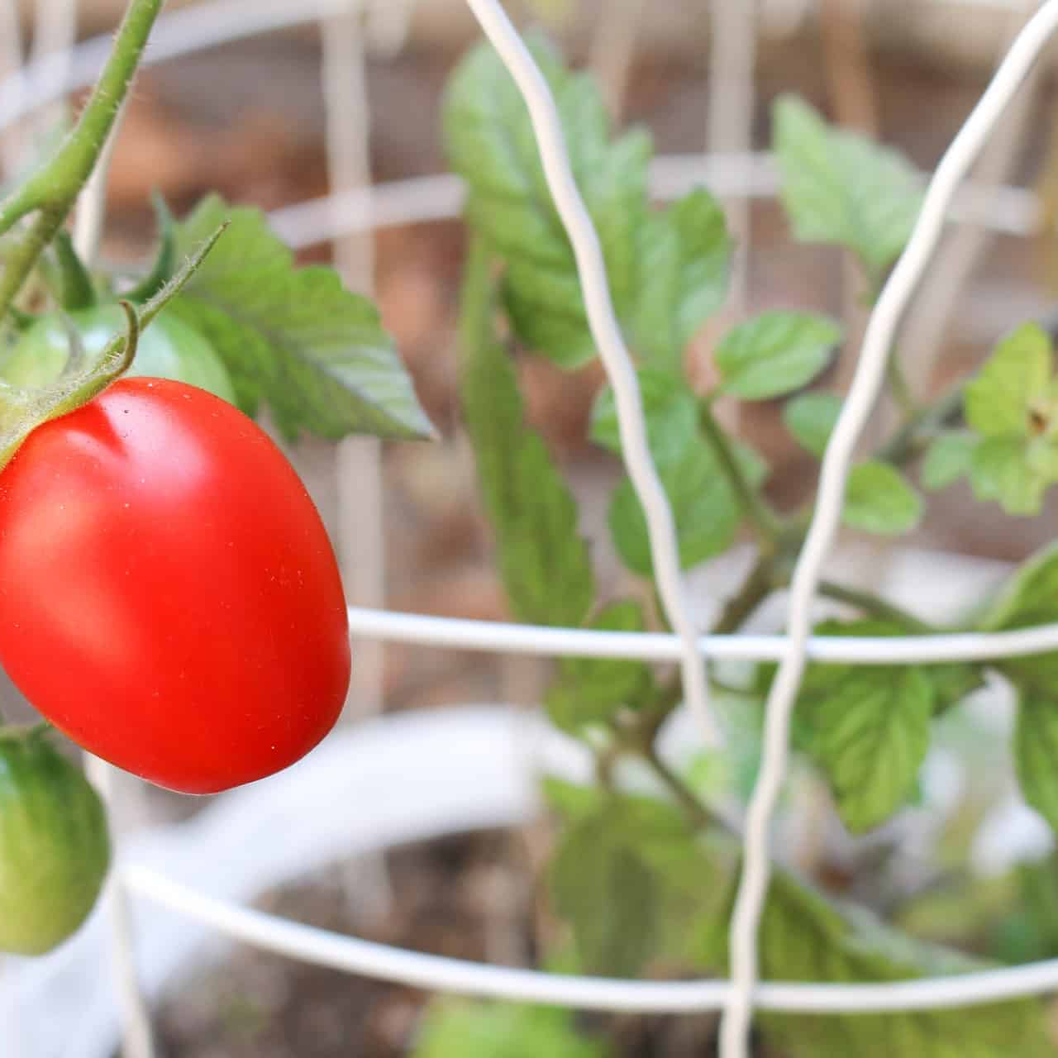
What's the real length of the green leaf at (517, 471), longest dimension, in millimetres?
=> approx. 61 mm
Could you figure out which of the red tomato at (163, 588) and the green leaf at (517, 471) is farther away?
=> the green leaf
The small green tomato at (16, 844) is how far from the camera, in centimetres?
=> approx. 29.8 cm
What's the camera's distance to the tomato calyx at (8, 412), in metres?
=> approx. 0.239 m
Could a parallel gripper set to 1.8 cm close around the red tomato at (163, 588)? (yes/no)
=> no
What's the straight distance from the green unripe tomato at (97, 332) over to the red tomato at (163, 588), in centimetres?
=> approx. 5.0 cm
